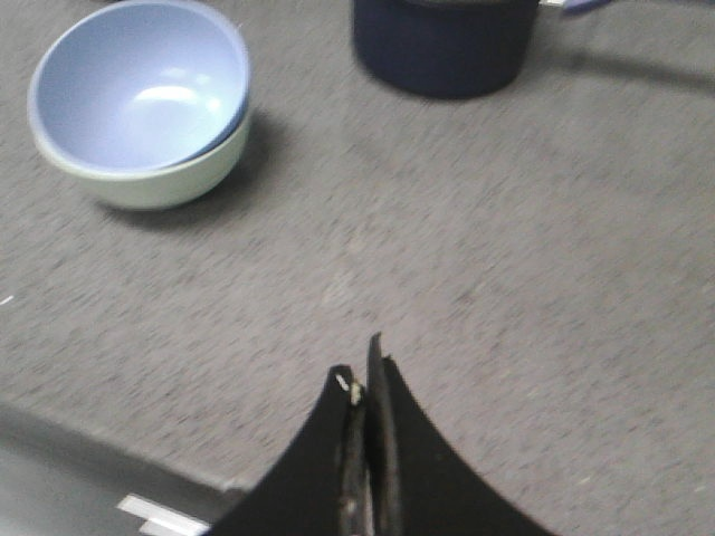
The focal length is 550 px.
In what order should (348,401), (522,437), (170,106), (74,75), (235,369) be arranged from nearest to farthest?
(348,401) → (522,437) → (235,369) → (74,75) → (170,106)

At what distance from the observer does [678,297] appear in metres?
0.334

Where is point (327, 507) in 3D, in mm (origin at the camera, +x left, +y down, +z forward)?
(4, 30, 67)

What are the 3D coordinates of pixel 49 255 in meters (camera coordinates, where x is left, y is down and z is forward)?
(0.197, -0.001, 0.349)

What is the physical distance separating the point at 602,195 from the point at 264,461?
28.5 centimetres

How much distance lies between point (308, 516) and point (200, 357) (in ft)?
0.839

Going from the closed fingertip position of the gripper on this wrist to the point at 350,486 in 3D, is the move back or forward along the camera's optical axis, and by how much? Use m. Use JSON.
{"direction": "back", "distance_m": 0.043}

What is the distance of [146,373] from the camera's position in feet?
0.983

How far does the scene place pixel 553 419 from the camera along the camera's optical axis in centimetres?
28.5

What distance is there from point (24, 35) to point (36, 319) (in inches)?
13.00

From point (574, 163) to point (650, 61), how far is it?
16.2 centimetres

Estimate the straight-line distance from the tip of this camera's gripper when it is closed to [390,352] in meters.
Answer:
0.193

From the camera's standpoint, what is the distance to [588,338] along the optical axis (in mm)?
315

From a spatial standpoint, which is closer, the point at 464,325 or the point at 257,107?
the point at 464,325

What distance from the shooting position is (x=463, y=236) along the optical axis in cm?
36.2

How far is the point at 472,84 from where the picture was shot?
1.468 feet

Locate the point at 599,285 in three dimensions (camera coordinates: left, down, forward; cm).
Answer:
(-14.6, 1.8, 33.9)

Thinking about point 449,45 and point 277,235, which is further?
point 449,45

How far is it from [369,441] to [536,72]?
0.453m

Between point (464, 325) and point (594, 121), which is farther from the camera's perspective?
point (594, 121)

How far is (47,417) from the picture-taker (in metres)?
0.287

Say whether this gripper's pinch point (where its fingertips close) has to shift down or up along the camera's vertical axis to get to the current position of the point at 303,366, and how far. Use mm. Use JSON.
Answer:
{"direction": "down", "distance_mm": 29}

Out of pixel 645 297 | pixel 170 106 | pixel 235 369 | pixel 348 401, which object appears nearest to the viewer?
pixel 348 401

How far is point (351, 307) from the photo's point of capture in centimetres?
32.6

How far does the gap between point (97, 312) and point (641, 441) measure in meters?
0.306

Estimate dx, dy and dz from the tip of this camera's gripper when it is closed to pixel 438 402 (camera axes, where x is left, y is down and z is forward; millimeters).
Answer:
(-40, 46, 173)

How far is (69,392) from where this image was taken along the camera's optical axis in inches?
11.53
